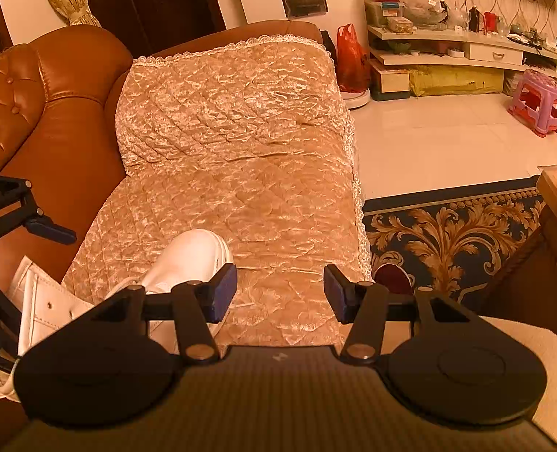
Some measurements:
(1) What distance separates point <154, 161> from the camera? Reply in plain English.
Solution: Measured from the camera, point <154, 161> is 61.3 centimeters away.
(2) Find the distance between point <468, 104> and the camera. Reply in plain English.
Solution: From the lens, point <468, 104> is about 130.5 centimeters away.
(3) Camera-to-point <312, 19> range? Reply in plain English.
Solution: The distance from the camera to point <312, 19> is 125.6 centimeters.
